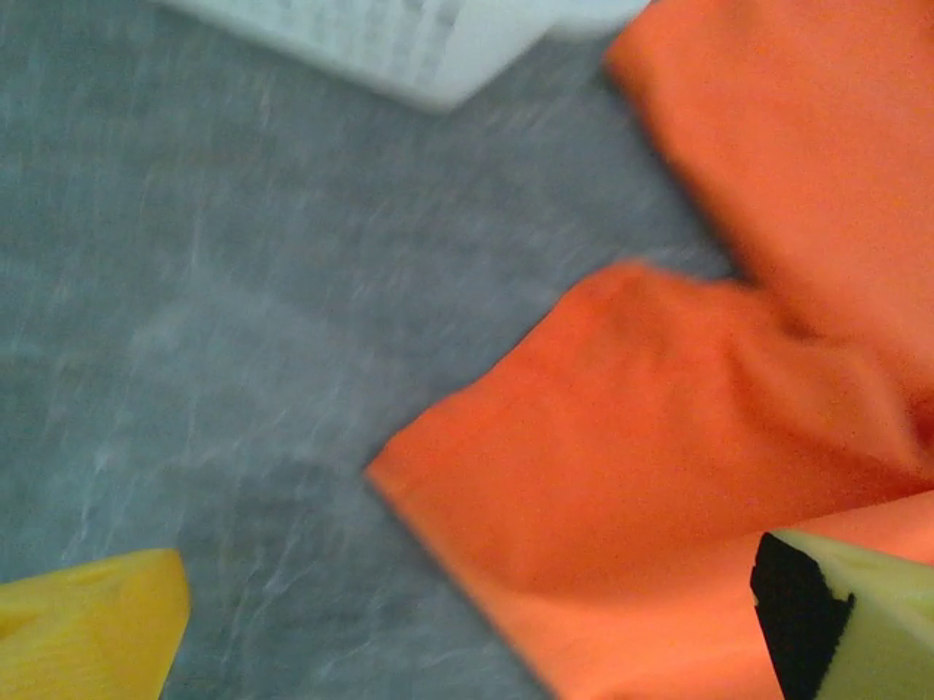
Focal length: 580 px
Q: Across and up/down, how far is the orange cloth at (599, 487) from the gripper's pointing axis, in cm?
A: 5.0 cm to the right, 6.9 cm down
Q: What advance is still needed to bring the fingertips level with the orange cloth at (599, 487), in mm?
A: 104 mm
